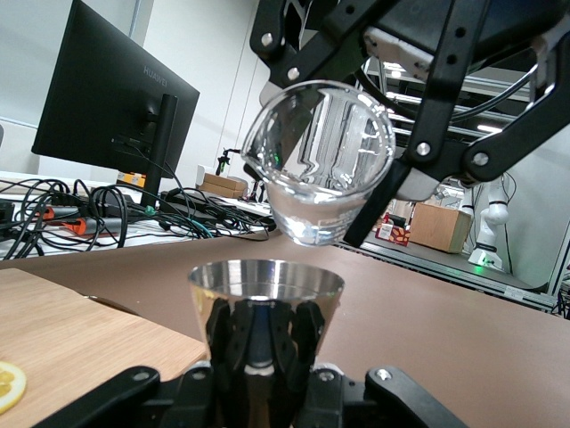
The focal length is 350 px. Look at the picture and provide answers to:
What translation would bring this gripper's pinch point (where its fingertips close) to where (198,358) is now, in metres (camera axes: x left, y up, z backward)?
(0.065, -0.056, -0.124)

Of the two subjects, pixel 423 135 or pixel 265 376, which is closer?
pixel 265 376

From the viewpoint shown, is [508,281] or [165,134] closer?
[165,134]

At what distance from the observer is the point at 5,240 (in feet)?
1.453

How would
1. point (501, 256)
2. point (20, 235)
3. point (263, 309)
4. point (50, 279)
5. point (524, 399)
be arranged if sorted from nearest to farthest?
point (263, 309), point (50, 279), point (524, 399), point (20, 235), point (501, 256)

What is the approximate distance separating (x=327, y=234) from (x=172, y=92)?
969 mm

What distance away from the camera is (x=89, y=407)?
0.091 m

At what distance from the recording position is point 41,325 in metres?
0.271

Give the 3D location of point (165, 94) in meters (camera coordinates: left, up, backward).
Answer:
(0.330, 0.332, -0.920)

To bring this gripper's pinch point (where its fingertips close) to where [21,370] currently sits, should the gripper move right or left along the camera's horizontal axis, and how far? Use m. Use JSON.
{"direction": "left", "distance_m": 0.159}

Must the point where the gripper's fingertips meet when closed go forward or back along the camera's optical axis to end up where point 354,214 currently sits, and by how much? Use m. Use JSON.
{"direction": "forward", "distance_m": 0.052}

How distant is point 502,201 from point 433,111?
248.4cm

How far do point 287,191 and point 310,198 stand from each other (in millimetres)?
14

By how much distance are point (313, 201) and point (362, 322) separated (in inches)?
15.34

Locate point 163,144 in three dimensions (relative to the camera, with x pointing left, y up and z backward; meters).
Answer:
(0.340, 0.201, -0.936)

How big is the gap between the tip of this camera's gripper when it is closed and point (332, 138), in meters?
0.119

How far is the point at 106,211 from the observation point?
2.251 ft

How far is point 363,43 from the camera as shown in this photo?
0.180m

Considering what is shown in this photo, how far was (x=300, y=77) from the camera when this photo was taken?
0.712 feet

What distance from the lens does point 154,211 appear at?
0.849 meters

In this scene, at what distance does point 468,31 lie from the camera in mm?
146

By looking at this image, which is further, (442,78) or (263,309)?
(442,78)

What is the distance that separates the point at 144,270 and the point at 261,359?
0.461 m

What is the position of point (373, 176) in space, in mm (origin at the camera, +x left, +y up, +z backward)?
(-47, 23, -191)

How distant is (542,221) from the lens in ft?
6.568

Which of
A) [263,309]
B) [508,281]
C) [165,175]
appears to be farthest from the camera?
[508,281]

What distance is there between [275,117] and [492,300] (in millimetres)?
1148
